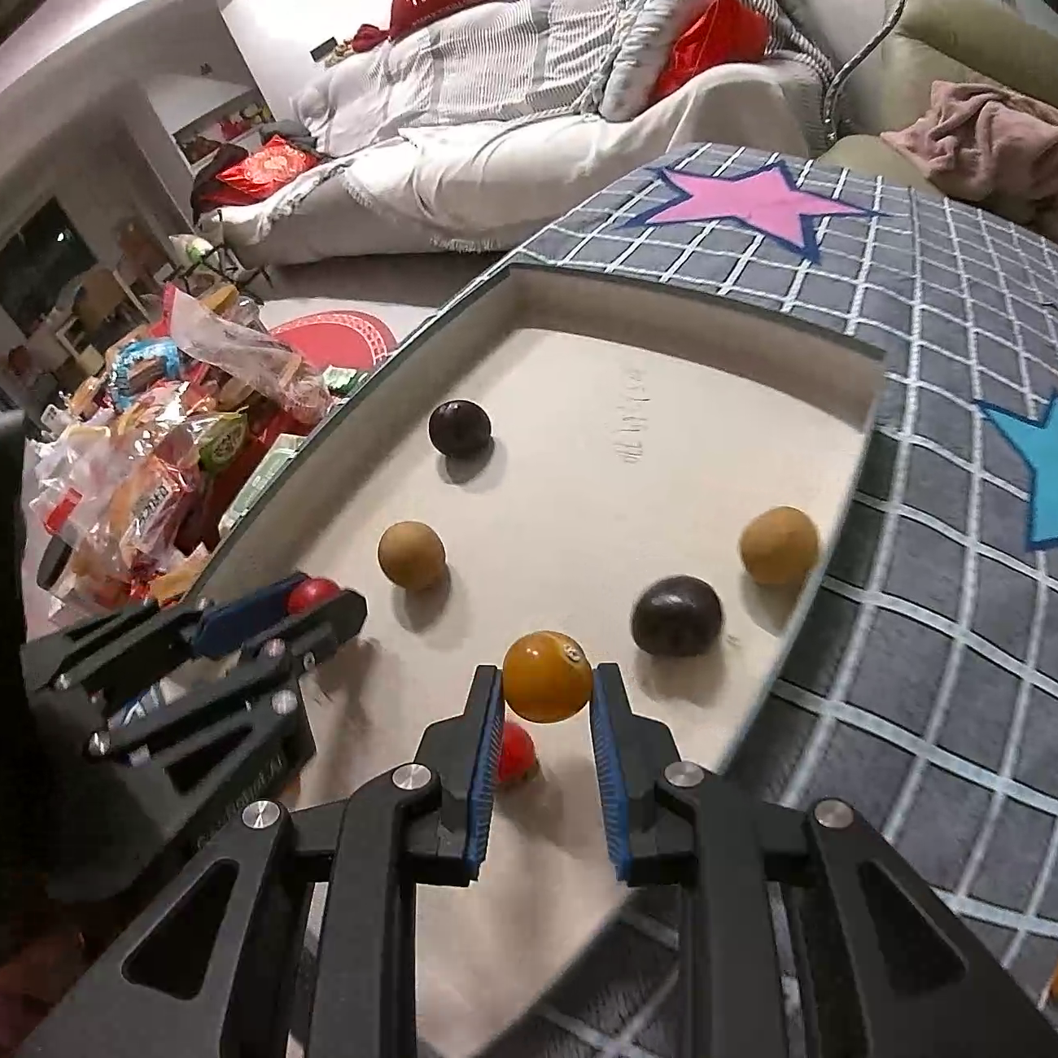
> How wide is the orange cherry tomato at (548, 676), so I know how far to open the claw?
Roughly 0.8in.
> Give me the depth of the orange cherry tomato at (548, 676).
Roughly 4.3in.
